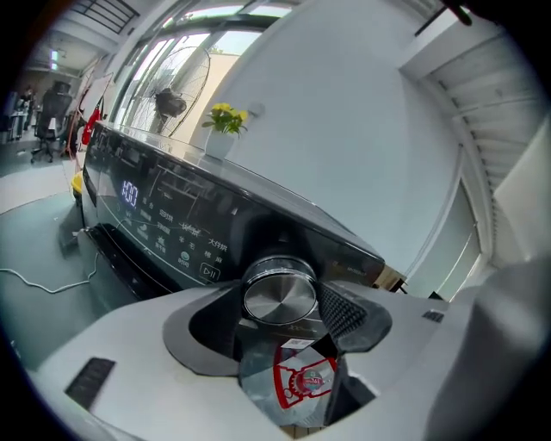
Q1. In terms of distance from the camera, does the round metal dial near x=280, y=295 exceed pixel x=365, y=295? Yes or no?
A1. Yes.

Q2. How distant is pixel x=295, y=288 from pixel x=181, y=161?
A2. 150 mm.

Q3. Given pixel x=184, y=170 and pixel x=396, y=253, return the one closer to the camera.
A3. Pixel x=184, y=170.

Q4. closest to cam between pixel x=325, y=192 and pixel x=181, y=161?
A4. Pixel x=181, y=161.

Q5. Depth of pixel x=265, y=199 from the viewer?
A5. 93 mm.

Q6. Please report the distance between the lens and pixel x=295, y=288.
A6. 102 mm.

